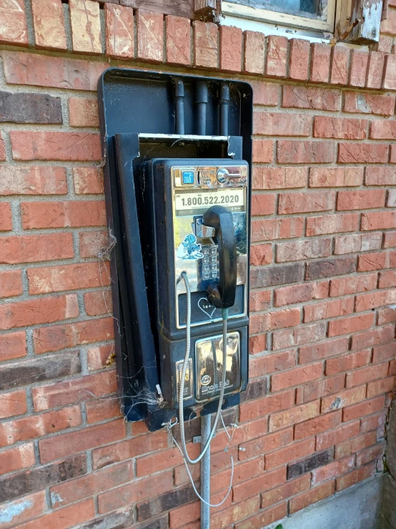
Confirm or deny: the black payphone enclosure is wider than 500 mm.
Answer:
No.
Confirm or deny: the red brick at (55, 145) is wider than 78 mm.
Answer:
Yes.
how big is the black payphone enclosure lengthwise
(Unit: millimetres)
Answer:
768 mm.
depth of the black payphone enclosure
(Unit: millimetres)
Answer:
1153 mm.
